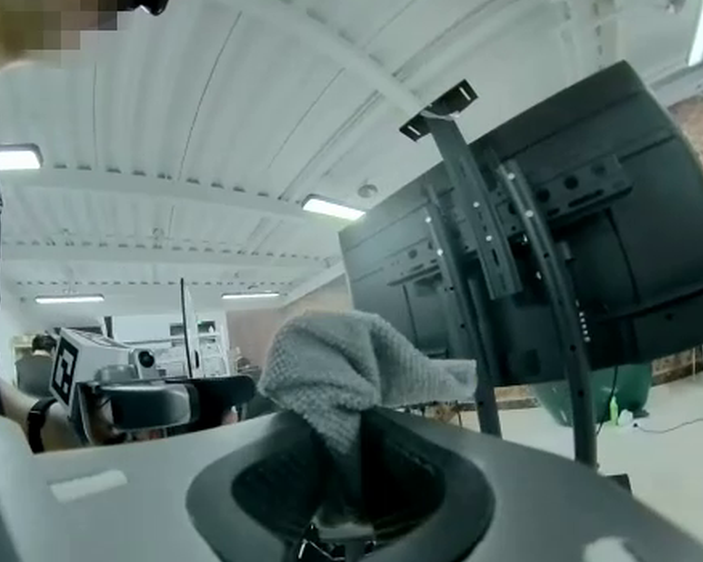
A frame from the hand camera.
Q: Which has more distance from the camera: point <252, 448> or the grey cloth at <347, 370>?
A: The grey cloth at <347, 370>.
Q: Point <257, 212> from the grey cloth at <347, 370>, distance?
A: 106.0 inches.
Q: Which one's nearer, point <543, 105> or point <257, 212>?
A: Point <543, 105>.
